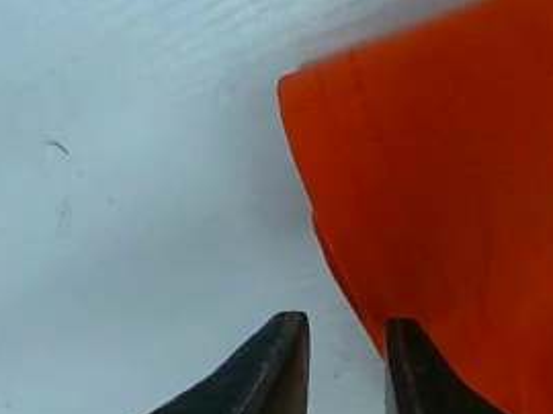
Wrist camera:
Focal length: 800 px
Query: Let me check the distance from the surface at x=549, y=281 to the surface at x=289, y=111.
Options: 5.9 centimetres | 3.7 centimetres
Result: 5.9 centimetres
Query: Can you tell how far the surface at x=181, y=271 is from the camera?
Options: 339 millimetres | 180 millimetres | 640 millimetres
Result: 180 millimetres
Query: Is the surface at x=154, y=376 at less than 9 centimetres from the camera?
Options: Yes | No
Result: No
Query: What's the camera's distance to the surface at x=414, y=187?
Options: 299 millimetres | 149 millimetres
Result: 149 millimetres
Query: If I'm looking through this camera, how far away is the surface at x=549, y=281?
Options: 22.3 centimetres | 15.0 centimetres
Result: 15.0 centimetres
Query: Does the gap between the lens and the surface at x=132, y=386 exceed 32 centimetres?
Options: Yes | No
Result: No
